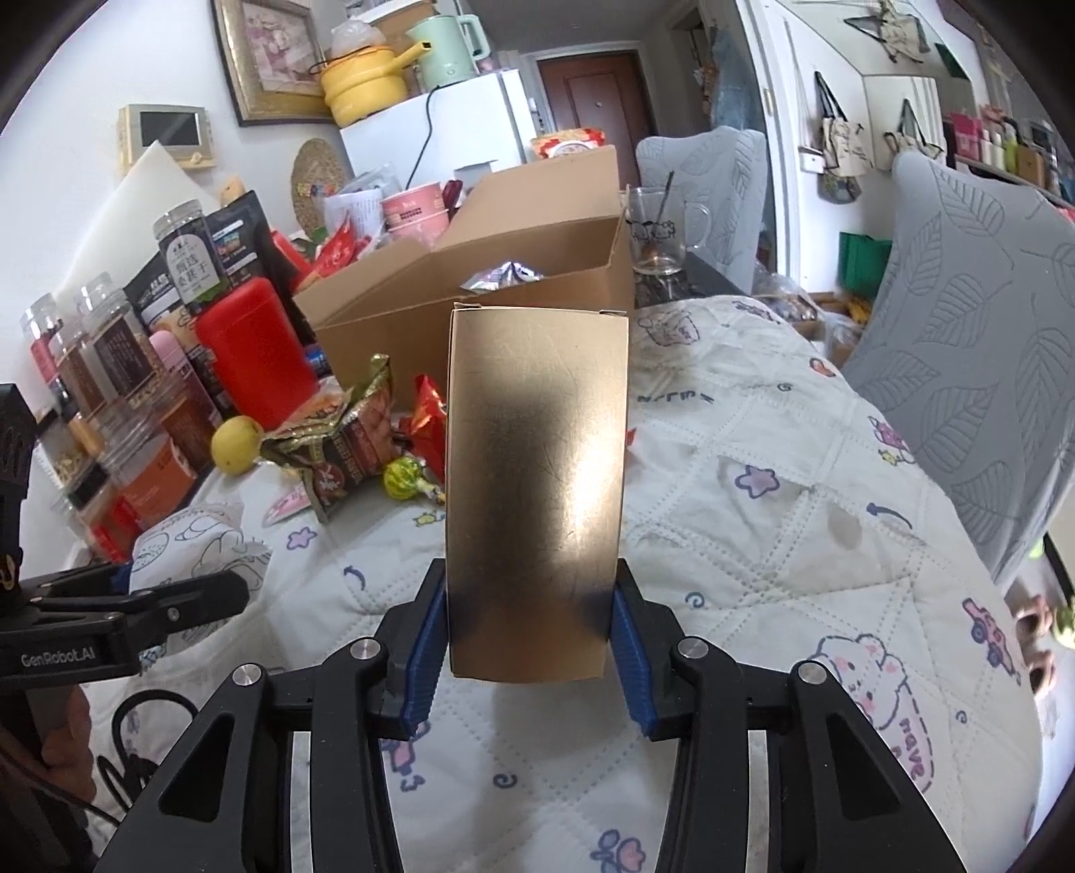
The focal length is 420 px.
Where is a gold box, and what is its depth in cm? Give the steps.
Pixel: (538, 484)
Edge pixels: (446, 493), (622, 499)
Span in pixels = √((622 − 446)² + (499 − 493)²) = 176 px
Actual span ≈ 4.3 cm
Depth = focal length × actual span / span in pixels = 420 × 4.3 / 176 = 10.3 cm
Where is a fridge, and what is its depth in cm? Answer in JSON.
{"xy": [437, 135], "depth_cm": 80.5}
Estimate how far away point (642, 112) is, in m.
2.600
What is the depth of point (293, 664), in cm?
16.6
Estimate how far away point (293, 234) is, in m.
0.651
